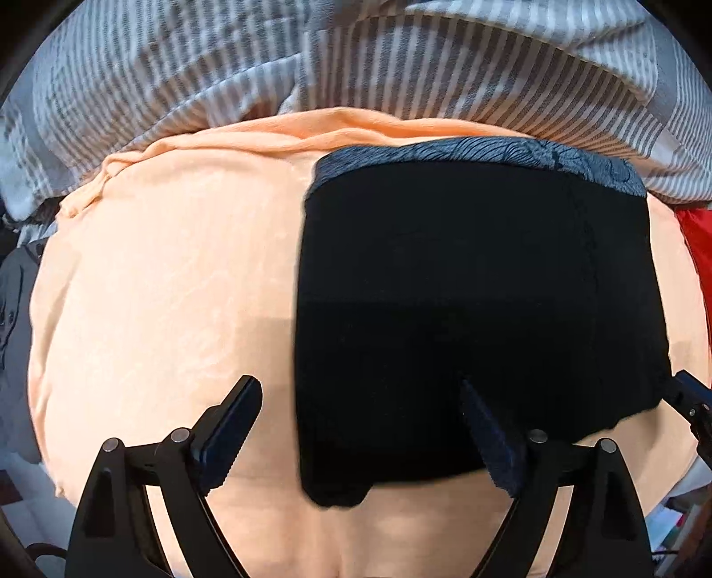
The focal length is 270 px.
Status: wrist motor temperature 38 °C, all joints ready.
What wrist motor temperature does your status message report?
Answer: 38 °C
distance from camera to the spot at (140,227)? Reply in plain English.
Answer: In this image, the depth of the spot at (140,227) is roughly 19.7 centimetres.
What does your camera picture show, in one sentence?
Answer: It shows a black garment laid out on a peach cloth, with striped grey and white fabric behind it and black gripper fingers in the foreground.
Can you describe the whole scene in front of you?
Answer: A black garment with a patterned grey-blue band along its top edge lies on a peach-coloured cloth. Grey and white striped fabric is bunched up behind it, with a dark grey cloth at the left edge and a bit of red at the right. Black gripper fingers reach in from the lower part of the view.
